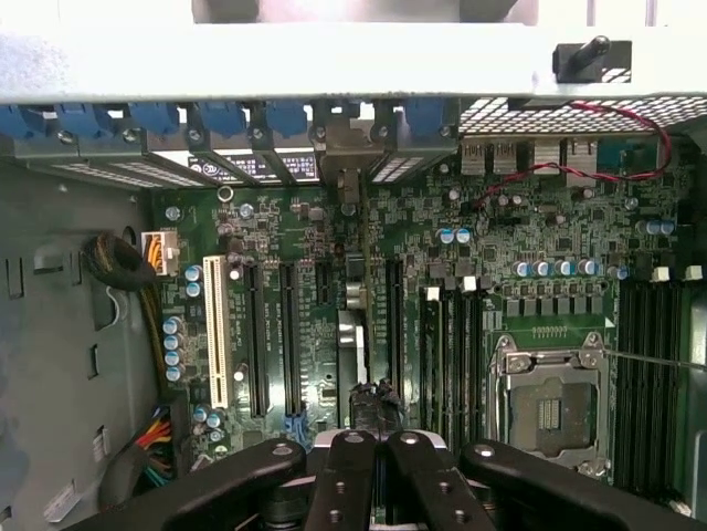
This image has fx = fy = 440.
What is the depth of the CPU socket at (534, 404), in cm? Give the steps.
Real span ≈ 7.7 cm
Edges: (488, 404), (608, 404)
Span in pixels = 608 - 488 = 120 px
Distance from the camera = focal length · real span / span in pixels = 440 · 7.7 / 120 = 28.2 cm
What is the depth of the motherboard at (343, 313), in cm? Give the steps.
Real span ≈ 31.3 cm
Edges: (162, 310), (680, 320)
Span in pixels = √((680 - 162)² + (320 - 310)²) = 518 px
Distance from the camera = focal length · real span / span in pixels = 440 · 31.3 / 518 = 26.6 cm
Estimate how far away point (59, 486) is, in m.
0.168
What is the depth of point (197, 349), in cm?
25.4
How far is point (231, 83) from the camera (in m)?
0.100
